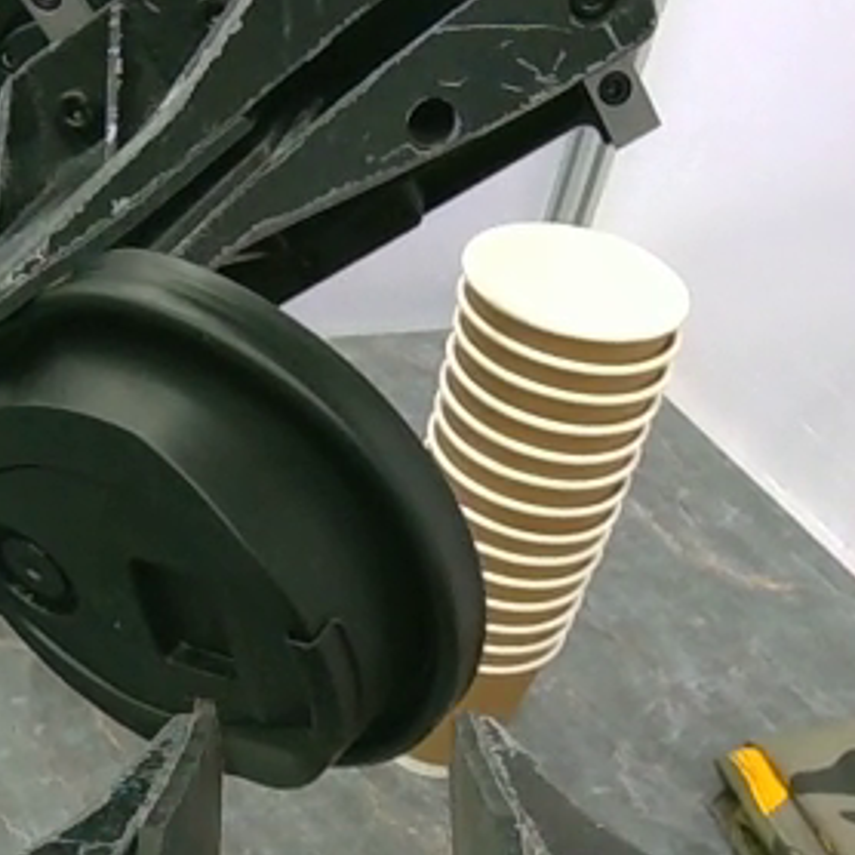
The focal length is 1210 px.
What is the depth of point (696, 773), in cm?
64.6
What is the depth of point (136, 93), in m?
0.193
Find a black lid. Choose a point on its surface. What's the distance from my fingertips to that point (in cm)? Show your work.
Where the fingertips would meet: pixel (335, 749), depth ~ 14.9 cm
Black lid: pixel (195, 509), depth ~ 14.4 cm
Forward = object depth - fingertip depth = 14.4 - 14.9 = -0.5 cm
Right of the fingertips ~ -1.7 cm
Down from the fingertips ~ -2.9 cm
Straight-line distance = sqrt(forward**2 + right**2 + down**2) = sqrt((-0.5)**2 + (-1.7)**2 + (-2.9)**2) = 3.4 cm
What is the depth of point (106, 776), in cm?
57.3
